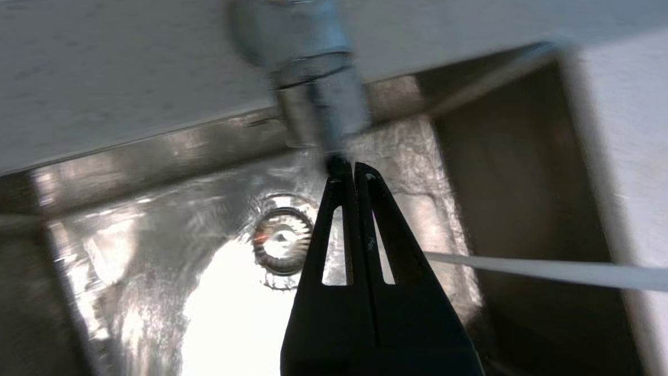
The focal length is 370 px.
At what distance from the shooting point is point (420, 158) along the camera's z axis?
1.703ft

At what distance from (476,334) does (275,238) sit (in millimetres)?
313

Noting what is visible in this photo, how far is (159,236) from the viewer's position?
42.4cm

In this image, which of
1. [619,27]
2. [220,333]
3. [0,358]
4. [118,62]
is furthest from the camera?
[220,333]

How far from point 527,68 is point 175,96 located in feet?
1.021

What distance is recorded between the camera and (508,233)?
445 mm

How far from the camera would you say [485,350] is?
1.705 feet

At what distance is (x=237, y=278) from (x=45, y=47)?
31.1 cm

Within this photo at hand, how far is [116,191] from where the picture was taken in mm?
370

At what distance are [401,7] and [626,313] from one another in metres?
0.333

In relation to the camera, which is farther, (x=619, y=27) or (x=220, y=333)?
(x=220, y=333)

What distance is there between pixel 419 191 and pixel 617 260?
0.234 meters

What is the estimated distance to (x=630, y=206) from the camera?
33.3cm

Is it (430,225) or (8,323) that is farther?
(430,225)

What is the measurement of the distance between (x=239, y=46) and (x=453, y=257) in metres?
0.396

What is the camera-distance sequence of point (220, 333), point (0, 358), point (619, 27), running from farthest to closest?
point (220, 333), point (619, 27), point (0, 358)

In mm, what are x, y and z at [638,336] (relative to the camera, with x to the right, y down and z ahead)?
(273, 133, 339)

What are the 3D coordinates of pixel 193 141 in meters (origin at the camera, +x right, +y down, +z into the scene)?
(-0.103, -0.034, 0.265)

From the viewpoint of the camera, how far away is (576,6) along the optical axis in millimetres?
323

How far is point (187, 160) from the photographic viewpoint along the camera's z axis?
32.9 centimetres

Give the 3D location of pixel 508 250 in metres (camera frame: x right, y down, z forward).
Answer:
(0.210, 0.075, 0.453)

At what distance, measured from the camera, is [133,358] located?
1.334 ft

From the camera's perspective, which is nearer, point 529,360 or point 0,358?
point 0,358
